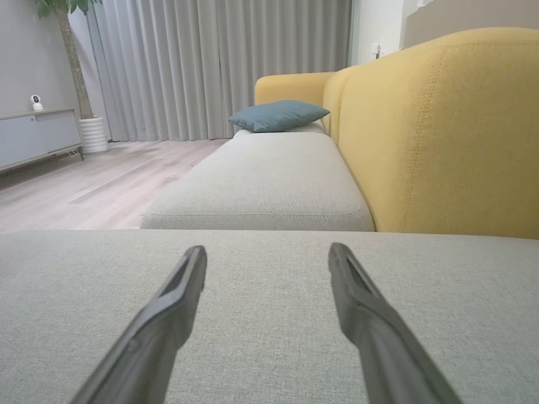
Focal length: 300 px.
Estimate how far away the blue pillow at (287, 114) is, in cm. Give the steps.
Real span ≈ 52.9 cm
Edges: (235, 124), (323, 108)
Apparent span = √((323 - 235)² + (124 - 108)²) = 89 px
Distance from the camera = focal length · real span / apparent span = 300 · 52.9 / 89 = 178.3 cm
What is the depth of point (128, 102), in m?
3.768
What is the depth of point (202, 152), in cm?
309.0
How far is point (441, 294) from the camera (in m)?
0.325
